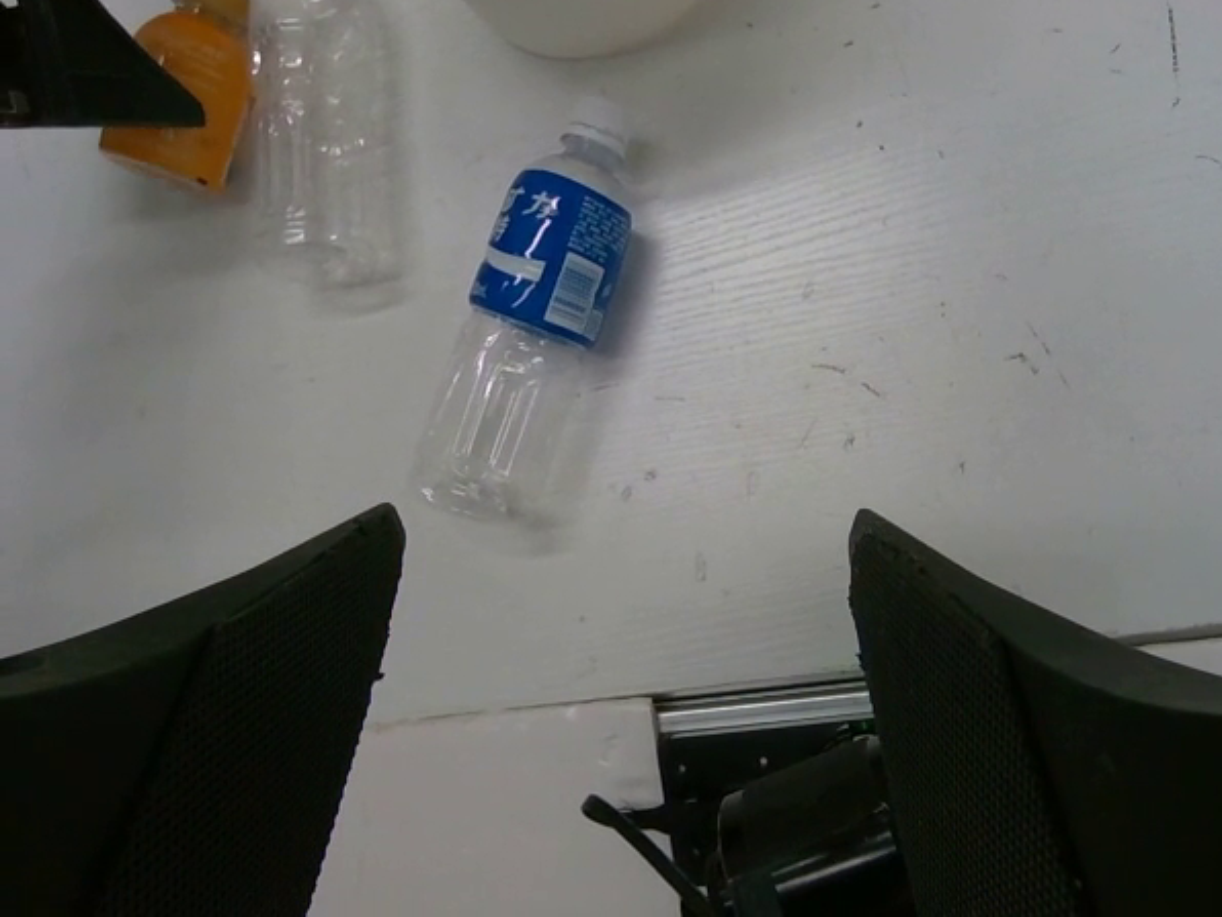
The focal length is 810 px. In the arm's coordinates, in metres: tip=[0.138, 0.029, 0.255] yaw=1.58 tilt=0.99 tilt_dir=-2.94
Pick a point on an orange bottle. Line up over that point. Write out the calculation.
Orange bottle: pixel (197, 40)
Going straight down, the gripper lands at: (783, 510)
Error right in the picture ≈ -0.313 m
Error up in the picture ≈ 0.253 m
Picture right, in the arm's axes = (cos(yaw), sin(yaw)) = (cos(1.58), sin(1.58)) = (-0.009, 1.000)
Picture up, in the arm's axes = (-sin(yaw), cos(yaw)) = (-1.000, -0.009)
Move = error right * picture right + error up * picture up = -0.313 * (-0.009, 1.000) + 0.253 * (-1.000, -0.009) = (-0.250, -0.315) m
Target = tip + move = (0.138, 0.029) + (-0.250, -0.315) = (-0.112, -0.286) m
Distance to move = sqrt((-0.250)^2 + (-0.315)^2) = 0.402 m
Lined up before the move (within 0.02 m)? 0.402 >= 0.02, so no
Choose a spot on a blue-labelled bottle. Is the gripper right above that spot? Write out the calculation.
Blue-labelled bottle: pixel (544, 286)
Going straight down, the gripper lands at: (783, 510)
Error right in the picture ≈ -0.100 m
Error up in the picture ≈ 0.100 m
Picture right, in the arm's axes = (cos(yaw), sin(yaw)) = (cos(1.58), sin(1.58)) = (-0.009, 1.000)
Picture up, in the arm's axes = (-sin(yaw), cos(yaw)) = (-1.000, -0.009)
Move = error right * picture right + error up * picture up = -0.100 * (-0.009, 1.000) + 0.100 * (-1.000, -0.009) = (-0.099, -0.101) m
Target = tip + move = (0.138, 0.029) + (-0.099, -0.101) = (0.039, -0.072) m
Distance to move = sqrt((-0.099)^2 + (-0.101)^2) = 0.141 m
Lined up (within 0.02 m)? 0.141 >= 0.02, so no
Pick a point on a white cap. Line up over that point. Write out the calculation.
White cap: pixel (599, 122)
Going straight down, the gripper lands at: (783, 510)
Error right in the picture ≈ -0.080 m
Error up in the picture ≈ 0.182 m
Picture right, in the arm's axes = (cos(yaw), sin(yaw)) = (cos(1.58), sin(1.58)) = (-0.009, 1.000)
Picture up, in the arm's axes = (-sin(yaw), cos(yaw)) = (-1.000, -0.009)
Move = error right * picture right + error up * picture up = -0.080 * (-0.009, 1.000) + 0.182 * (-1.000, -0.009) = (-0.181, -0.082) m
Target = tip + move = (0.138, 0.029) + (-0.181, -0.082) = (-0.043, -0.053) m
Distance to move = sqrt((-0.181)^2 + (-0.082)^2) = 0.199 m
Lined up before the move (within 0.02 m)? 0.199 >= 0.02, so no
